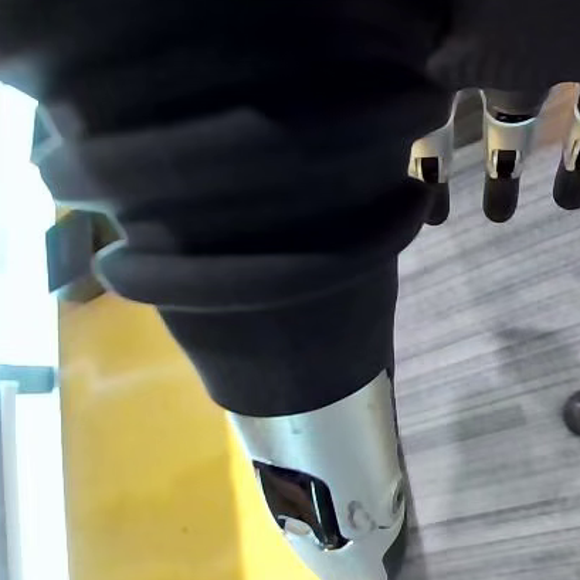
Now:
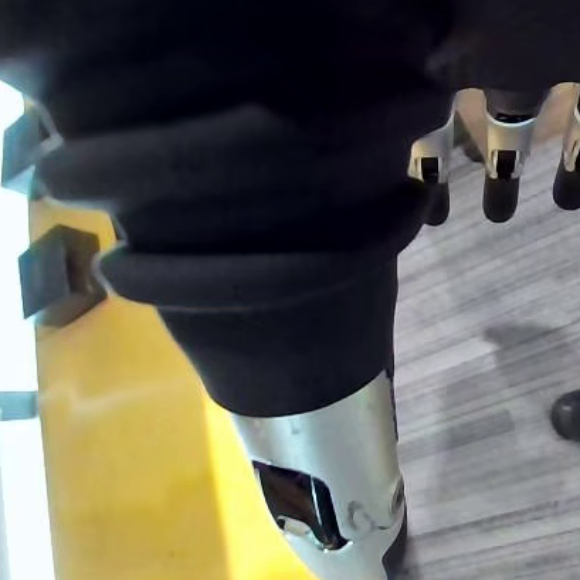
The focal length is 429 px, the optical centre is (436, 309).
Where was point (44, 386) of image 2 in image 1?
[65, 361]
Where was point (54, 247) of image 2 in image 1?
[81, 223]
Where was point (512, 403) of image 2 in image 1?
[525, 398]
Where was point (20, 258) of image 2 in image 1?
[47, 233]
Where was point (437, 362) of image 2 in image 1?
[451, 354]
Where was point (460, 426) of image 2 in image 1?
[472, 418]
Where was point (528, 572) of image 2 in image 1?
[534, 566]
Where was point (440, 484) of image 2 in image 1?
[449, 475]
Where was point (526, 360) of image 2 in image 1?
[541, 356]
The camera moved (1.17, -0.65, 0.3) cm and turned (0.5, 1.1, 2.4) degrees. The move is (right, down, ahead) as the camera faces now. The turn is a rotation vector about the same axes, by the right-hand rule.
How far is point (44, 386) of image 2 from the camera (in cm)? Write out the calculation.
Match in image 1: (65, 361)
Lens distortion: small
Corrected for the turn = (65, 361) rotated by (-0.5, -1.1, -2.4) degrees = (53, 382)
Parallax in x = 53 - 44 = 9 px, too small to triangulate
Depth by eye: about 65.2 cm
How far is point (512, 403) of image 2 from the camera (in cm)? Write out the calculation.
Match in image 1: (525, 398)
Lens distortion: small
Corrected for the turn = (525, 398) rotated by (-0.5, -1.1, -2.4) degrees = (520, 398)
Parallax in x = 520 - 512 = 8 px, too small to triangulate
Depth by eye: about 60.2 cm
